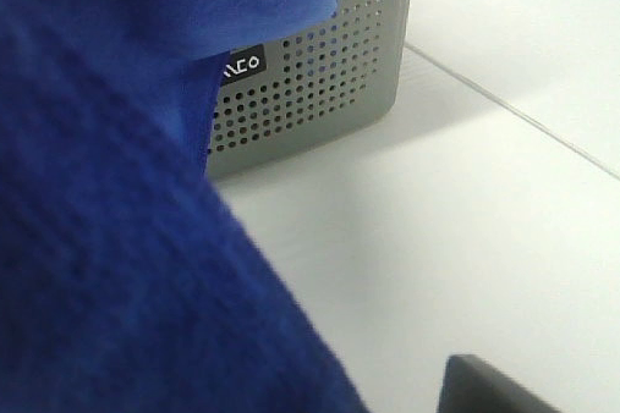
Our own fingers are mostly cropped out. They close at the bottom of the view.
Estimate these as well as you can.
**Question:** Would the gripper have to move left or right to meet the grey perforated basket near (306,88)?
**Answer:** From the hand's current position, the grey perforated basket near (306,88) is to the right.

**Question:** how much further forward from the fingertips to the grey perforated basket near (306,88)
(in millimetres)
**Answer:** Ignoring sideways offset, the grey perforated basket near (306,88) is ahead of the fingertips along the approach axis by 388 millimetres.

